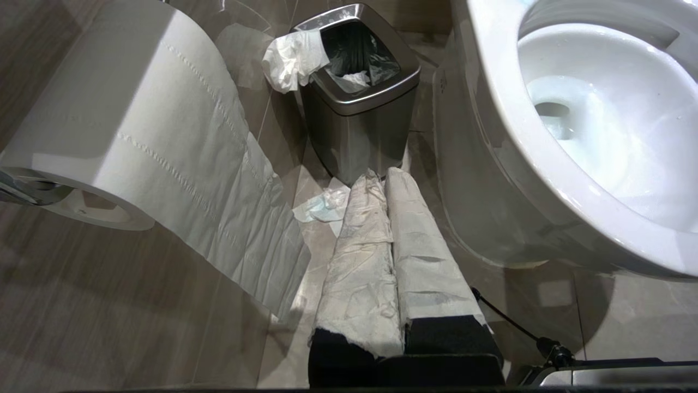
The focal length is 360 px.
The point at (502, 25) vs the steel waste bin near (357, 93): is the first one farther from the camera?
Nope
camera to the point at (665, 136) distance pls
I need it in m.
Approx. 0.505 meters
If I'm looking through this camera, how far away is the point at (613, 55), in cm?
Approx. 55.0 centimeters
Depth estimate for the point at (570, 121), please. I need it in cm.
Approx. 61.6 centimeters
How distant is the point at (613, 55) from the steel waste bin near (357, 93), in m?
Approx. 0.412 meters
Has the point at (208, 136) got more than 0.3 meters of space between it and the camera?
Nope
